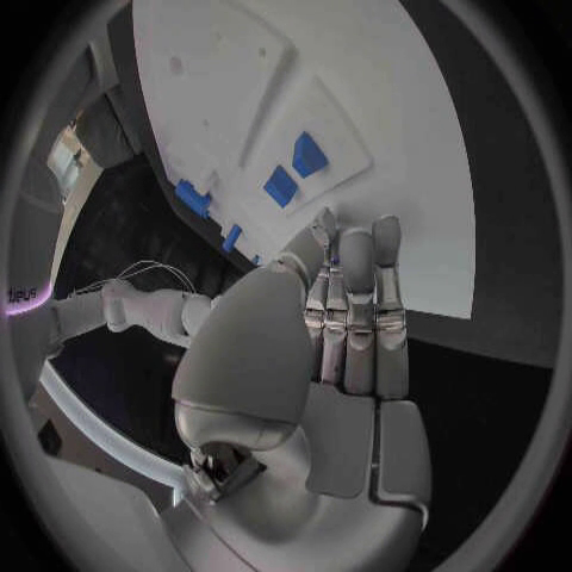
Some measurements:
depth of the spot at (337,155) (millimetres):
82
larger camera distance the spot at (414,261) or the spot at (359,122):
spot at (414,261)
depth at the spot at (342,137) (millimetres):
72
3D distance between the spot at (359,122) and the spot at (342,137) (millimetres):
12
the spot at (390,190) distance from lens (millimetres):
85
camera-to-spot at (379,172) distance (millimetres):
81
the spot at (352,151) depth (from camera) (millimetres):
75
3D dist the spot at (352,151) to the spot at (390,190) (millimetres):
33
